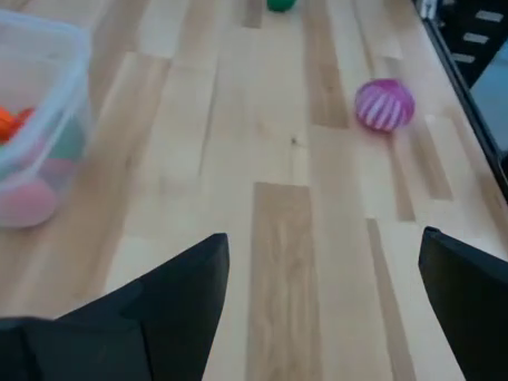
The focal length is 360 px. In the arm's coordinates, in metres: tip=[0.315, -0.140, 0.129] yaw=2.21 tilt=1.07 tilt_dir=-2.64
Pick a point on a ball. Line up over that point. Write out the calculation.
Ball: pixel (384, 103)
Spot straight below the gripper: (253, 365)
Gap right in the image ≈ 0.100 m
Gap up in the image ≈ 0.212 m
Image right, in the arm's axes = (cos(yaw), sin(yaw)) = (cos(2.21), sin(2.21)) = (-0.597, 0.803)
Image up, in the arm's axes = (-sin(yaw), cos(yaw)) = (-0.803, -0.597)
Move = gap right · image right + gap up · image up = 0.100 · (-0.597, 0.803) + 0.212 · (-0.803, -0.597) = (-0.230, -0.046) m
Goal = tip + move = (0.315, -0.140) + (-0.230, -0.046) = (0.085, -0.186) m
Distance to move = √((-0.230)² + (-0.046)²) = 0.235 m
Lined up before the move (within 0.02 m)? 0.235 ≥ 0.02, so no
